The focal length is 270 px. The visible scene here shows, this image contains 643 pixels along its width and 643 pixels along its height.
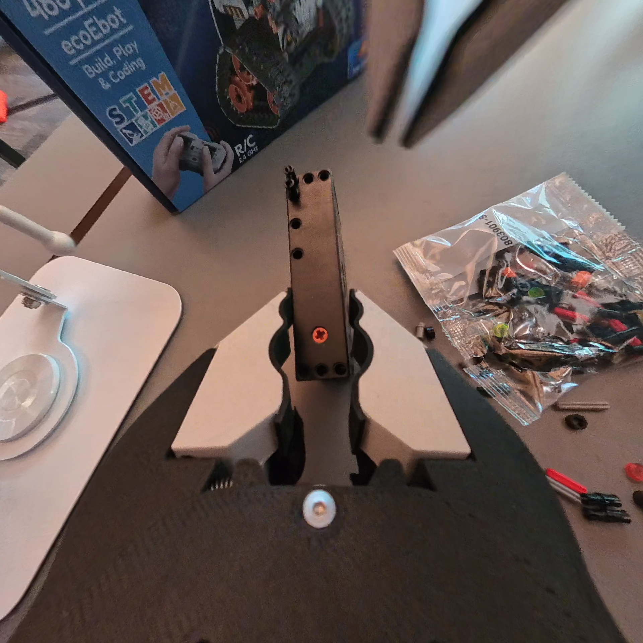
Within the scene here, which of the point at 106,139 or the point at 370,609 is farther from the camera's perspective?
the point at 106,139

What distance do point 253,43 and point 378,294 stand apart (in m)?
0.21

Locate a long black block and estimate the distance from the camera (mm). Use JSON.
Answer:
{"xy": [318, 278], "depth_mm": 127}

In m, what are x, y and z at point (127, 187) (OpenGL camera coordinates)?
(-0.202, 0.140, -0.281)

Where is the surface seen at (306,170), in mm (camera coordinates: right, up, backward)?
(-14, 137, -246)

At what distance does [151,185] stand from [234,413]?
231mm

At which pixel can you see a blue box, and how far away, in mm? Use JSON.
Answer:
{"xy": [146, 90], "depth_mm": 176}

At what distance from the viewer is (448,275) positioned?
0.571 ft

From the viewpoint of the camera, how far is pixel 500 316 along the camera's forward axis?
158mm

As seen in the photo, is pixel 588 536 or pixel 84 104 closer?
pixel 588 536

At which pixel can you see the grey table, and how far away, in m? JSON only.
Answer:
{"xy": [452, 167], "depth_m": 0.219}

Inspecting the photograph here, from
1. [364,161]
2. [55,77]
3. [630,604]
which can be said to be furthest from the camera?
[364,161]

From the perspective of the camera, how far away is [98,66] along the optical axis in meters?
0.15

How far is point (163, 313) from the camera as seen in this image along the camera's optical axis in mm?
210

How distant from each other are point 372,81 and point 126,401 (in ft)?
0.73

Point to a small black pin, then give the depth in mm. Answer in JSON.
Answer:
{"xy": [291, 182], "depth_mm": 133}

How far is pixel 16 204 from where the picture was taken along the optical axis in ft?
0.99

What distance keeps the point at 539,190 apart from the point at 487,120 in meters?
0.10

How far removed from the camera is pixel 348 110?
26.8 centimetres

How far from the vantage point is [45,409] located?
7.35 inches

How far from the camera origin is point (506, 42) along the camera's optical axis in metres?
0.06
